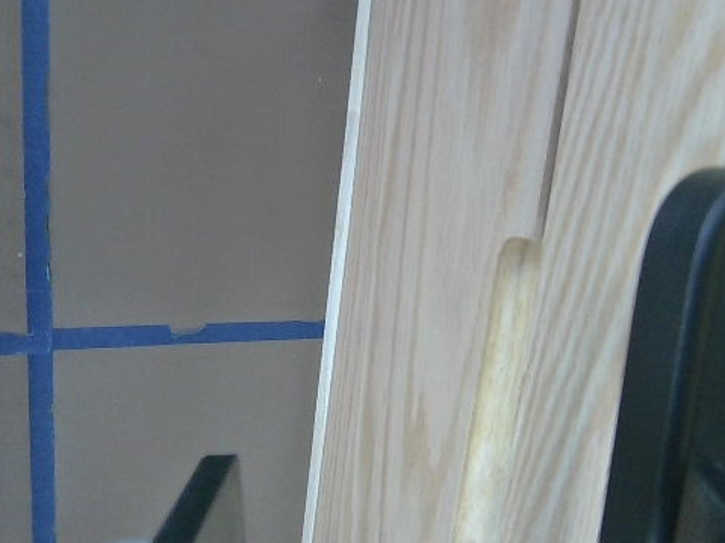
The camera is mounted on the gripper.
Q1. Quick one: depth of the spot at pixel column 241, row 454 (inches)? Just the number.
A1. 13.8

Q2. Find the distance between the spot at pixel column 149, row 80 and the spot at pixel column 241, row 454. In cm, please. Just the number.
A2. 17.9

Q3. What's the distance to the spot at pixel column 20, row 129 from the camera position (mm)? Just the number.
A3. 289

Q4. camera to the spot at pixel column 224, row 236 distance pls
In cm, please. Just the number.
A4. 32.7

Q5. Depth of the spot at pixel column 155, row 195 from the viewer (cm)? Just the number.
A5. 31.3

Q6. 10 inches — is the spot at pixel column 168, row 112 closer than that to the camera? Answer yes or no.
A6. No

